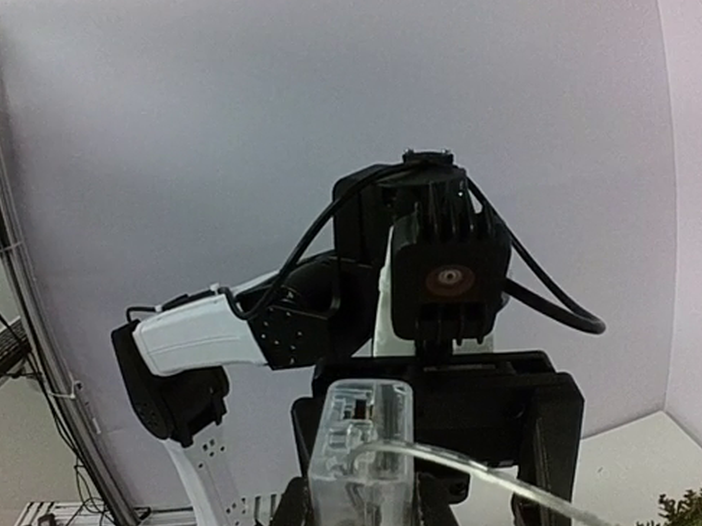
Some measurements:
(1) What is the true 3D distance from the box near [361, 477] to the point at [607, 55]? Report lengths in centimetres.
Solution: 76.1 centimetres
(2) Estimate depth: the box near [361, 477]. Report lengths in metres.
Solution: 0.081 metres
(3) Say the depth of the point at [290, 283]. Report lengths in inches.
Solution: 11.7 inches
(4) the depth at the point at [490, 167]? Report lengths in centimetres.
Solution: 67.3 centimetres
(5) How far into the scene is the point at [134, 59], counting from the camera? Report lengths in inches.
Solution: 23.3 inches
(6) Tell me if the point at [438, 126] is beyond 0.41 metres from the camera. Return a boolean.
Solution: true
